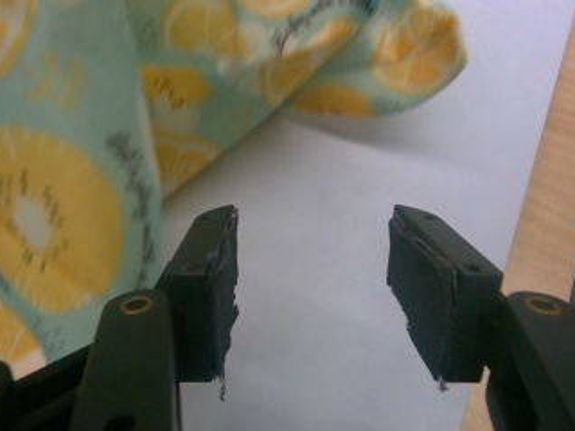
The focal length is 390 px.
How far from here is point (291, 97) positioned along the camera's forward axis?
190 millimetres

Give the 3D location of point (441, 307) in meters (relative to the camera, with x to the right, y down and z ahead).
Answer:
(0.029, 0.018, 0.075)

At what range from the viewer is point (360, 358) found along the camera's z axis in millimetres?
165

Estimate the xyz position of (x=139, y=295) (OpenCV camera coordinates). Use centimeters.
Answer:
(-2.7, 1.5, 7.0)

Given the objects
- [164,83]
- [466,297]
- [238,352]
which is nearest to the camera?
[466,297]

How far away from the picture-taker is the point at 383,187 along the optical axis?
191mm

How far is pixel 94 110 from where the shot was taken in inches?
3.67

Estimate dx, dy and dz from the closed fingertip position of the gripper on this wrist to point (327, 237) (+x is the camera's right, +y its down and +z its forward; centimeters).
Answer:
(1.2, 0.4, 6.9)

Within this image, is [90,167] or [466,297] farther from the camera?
[90,167]

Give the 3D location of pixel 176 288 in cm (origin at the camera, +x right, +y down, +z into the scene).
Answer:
(-2.1, 1.4, 7.2)

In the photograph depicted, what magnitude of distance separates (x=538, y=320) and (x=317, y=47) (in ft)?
0.400

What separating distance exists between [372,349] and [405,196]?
0.073 meters

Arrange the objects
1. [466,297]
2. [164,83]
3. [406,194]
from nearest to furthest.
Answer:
[466,297]
[164,83]
[406,194]

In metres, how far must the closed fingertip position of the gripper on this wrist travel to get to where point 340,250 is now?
0.070

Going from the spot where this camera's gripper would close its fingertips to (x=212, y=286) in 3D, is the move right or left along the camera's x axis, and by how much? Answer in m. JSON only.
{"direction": "left", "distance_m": 0.021}

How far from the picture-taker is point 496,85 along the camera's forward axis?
0.213 metres

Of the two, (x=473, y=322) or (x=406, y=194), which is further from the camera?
(x=406, y=194)

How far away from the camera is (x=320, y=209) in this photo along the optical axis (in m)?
0.186

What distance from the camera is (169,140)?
0.144 metres

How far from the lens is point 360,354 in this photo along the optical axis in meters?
0.165

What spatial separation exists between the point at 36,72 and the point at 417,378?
0.168 m

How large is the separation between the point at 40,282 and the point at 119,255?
2.5 cm

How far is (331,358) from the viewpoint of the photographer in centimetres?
16.4

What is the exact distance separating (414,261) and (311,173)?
0.111m

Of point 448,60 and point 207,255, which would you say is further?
point 448,60

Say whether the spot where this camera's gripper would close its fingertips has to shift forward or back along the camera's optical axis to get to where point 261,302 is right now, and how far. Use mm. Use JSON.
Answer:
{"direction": "forward", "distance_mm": 59}

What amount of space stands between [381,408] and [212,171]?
129mm
